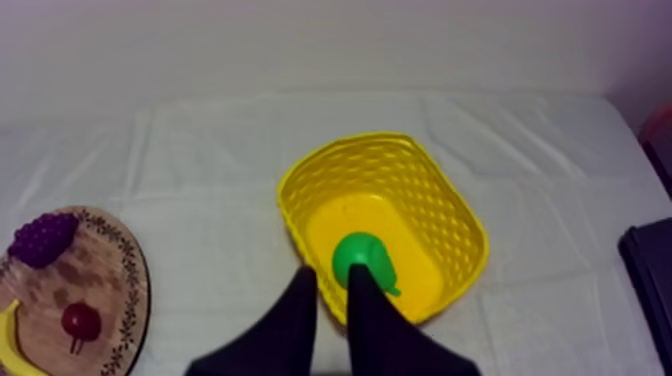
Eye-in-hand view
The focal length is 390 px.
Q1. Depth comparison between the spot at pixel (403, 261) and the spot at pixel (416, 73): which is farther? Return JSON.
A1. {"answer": "spot at pixel (416, 73)"}

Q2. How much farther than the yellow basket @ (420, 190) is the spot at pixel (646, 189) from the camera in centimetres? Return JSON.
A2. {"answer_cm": 8.8}

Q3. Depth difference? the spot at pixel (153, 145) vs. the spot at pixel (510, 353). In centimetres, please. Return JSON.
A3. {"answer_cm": 16.0}

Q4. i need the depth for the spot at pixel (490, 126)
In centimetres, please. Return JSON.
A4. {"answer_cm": 60.8}

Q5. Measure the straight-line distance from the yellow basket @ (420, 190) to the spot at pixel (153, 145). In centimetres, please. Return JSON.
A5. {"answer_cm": 41.1}

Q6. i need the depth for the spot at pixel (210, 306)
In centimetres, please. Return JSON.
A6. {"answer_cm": 42.1}

